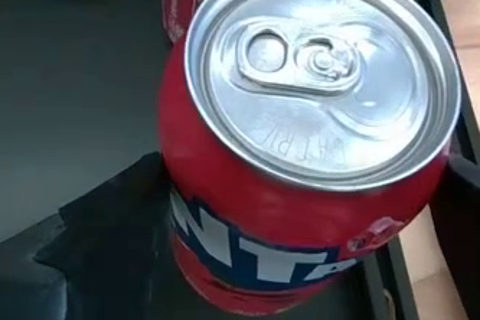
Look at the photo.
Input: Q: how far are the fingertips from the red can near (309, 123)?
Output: 26 millimeters
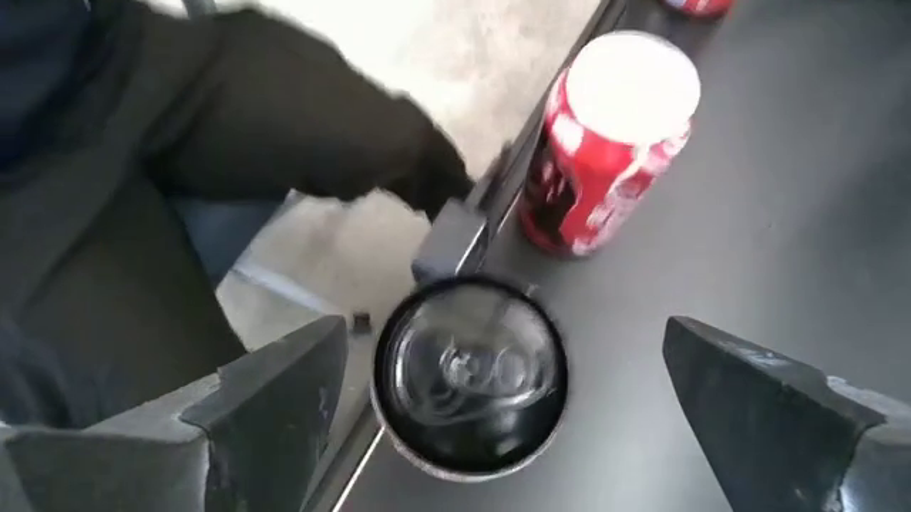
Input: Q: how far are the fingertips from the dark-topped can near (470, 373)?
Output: 20 millimeters
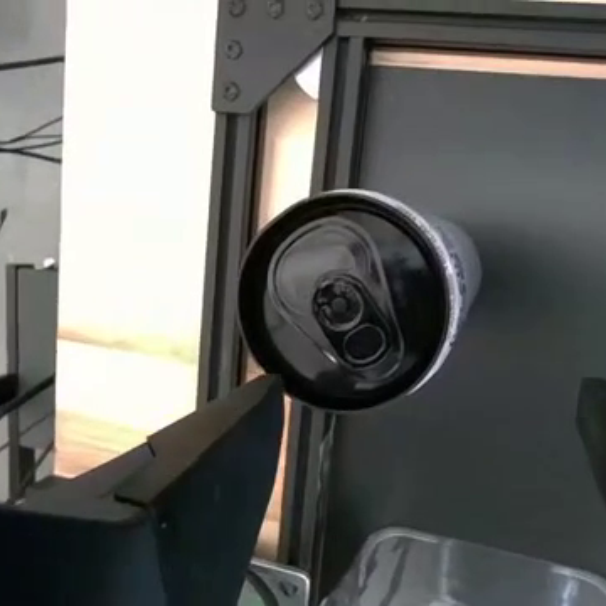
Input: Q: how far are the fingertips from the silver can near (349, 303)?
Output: 37 millimeters
